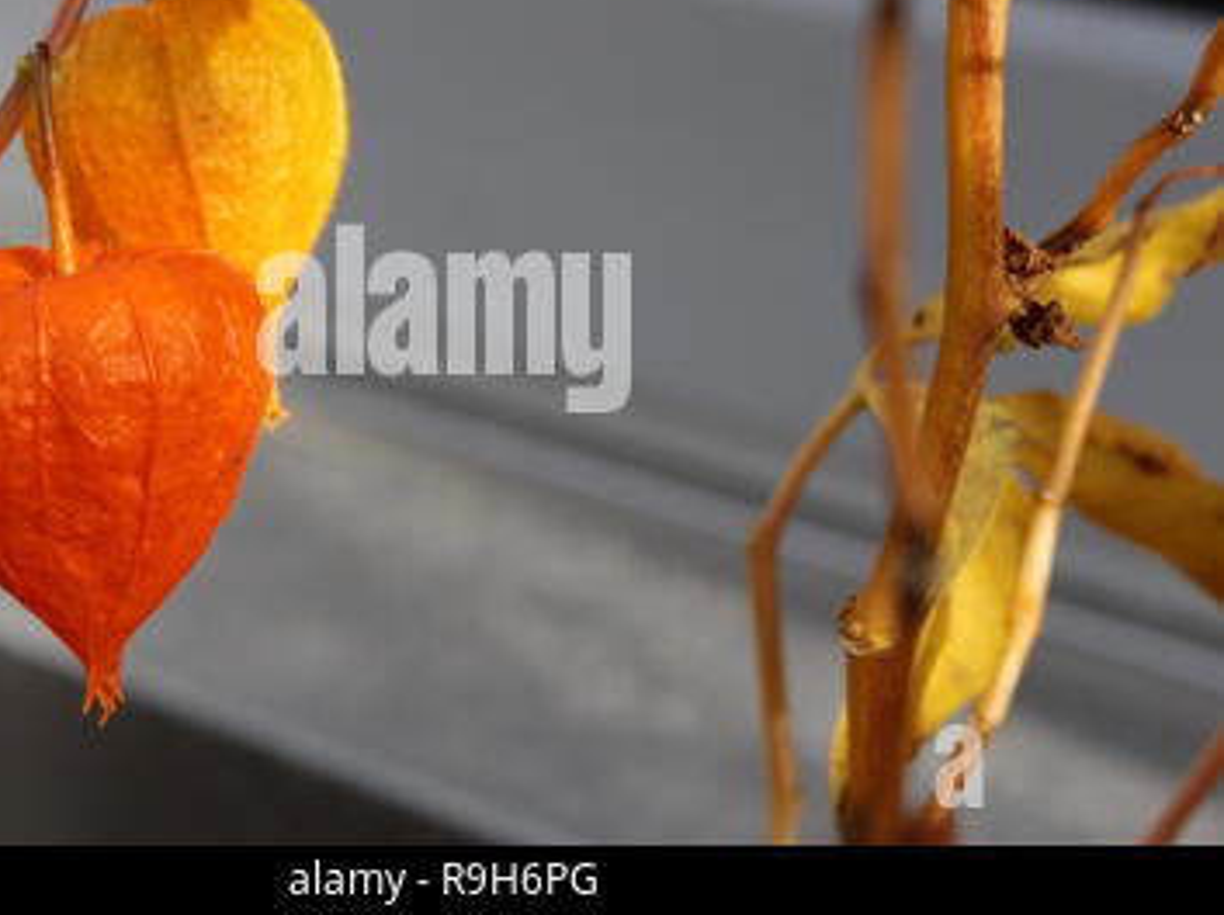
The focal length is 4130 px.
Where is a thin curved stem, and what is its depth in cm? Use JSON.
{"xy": [774, 625], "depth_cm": 51.8}
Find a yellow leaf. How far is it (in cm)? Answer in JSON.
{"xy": [965, 587], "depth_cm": 49.7}
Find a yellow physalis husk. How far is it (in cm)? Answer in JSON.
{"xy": [202, 126], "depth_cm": 46.7}
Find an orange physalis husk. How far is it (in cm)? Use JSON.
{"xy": [81, 428], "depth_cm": 44.2}
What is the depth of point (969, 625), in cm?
49.5
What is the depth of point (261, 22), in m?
0.47
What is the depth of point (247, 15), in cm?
47.6
